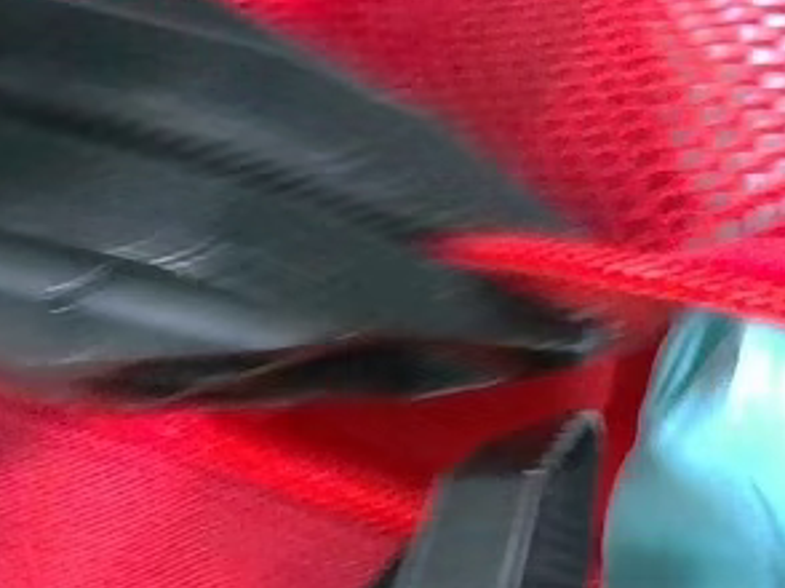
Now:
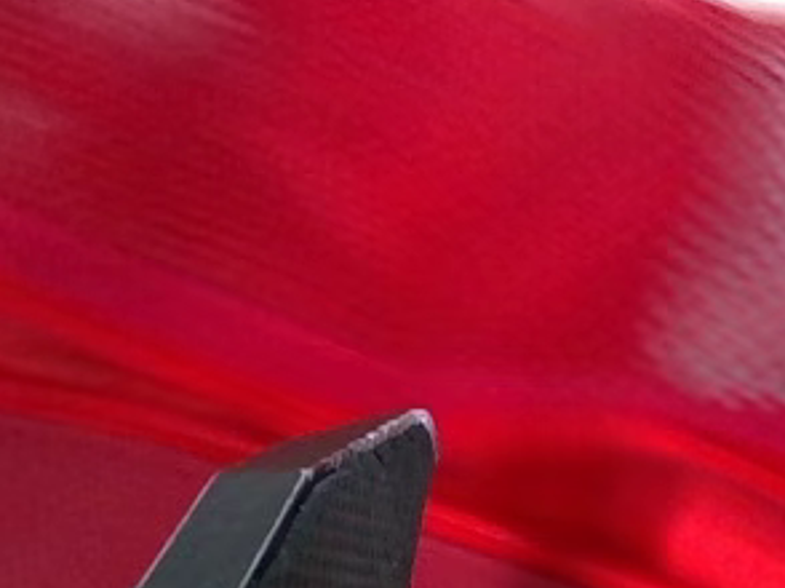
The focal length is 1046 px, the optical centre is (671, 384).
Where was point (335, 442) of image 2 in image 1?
on the gripper
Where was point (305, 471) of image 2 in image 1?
on the gripper
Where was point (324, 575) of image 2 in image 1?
on the gripper
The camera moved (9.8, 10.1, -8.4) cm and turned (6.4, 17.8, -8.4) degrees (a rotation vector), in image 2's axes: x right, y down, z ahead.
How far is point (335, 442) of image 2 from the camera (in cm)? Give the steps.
Same point in image 1: it moves with the camera, so can't triangulate
Estimated depth ≈ 8.4 cm
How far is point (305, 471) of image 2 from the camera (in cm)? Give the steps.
Same point in image 1: it moves with the camera, so can't triangulate
Estimated depth ≈ 7.4 cm
